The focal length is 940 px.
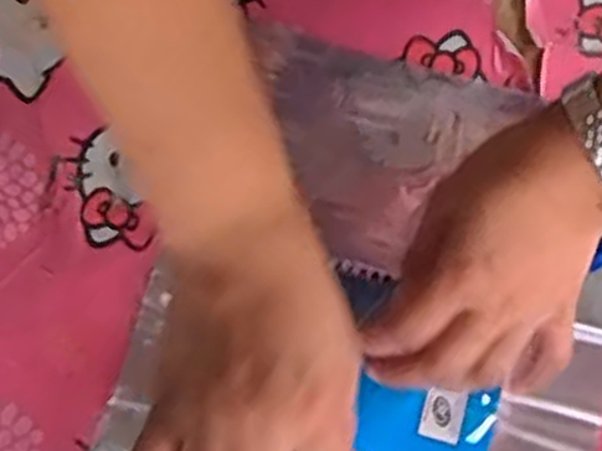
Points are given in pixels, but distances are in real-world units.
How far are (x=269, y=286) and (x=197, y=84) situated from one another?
0.08 meters

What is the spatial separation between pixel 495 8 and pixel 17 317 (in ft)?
1.05

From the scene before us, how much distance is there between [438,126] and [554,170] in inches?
5.45

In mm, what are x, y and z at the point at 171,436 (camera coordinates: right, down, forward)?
(-49, 80, 368)

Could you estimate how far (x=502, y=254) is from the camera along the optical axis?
393 millimetres

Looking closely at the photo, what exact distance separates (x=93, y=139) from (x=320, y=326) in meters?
0.22

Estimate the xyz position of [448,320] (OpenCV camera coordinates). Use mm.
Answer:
(63, 40, 404)

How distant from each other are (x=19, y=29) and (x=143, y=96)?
0.750 feet

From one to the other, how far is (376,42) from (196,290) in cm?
21.7

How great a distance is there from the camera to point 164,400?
37.6 centimetres

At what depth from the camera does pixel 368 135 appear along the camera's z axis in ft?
1.73

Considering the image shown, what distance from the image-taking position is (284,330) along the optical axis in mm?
365

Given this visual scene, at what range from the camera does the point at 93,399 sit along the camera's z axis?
0.51m

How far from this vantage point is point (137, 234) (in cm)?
52.4

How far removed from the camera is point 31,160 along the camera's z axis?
0.53 meters

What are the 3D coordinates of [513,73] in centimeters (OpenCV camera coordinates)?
(12.0, -8.7, 52.3)

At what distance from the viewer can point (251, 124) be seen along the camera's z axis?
0.36 m

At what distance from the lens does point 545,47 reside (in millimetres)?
522
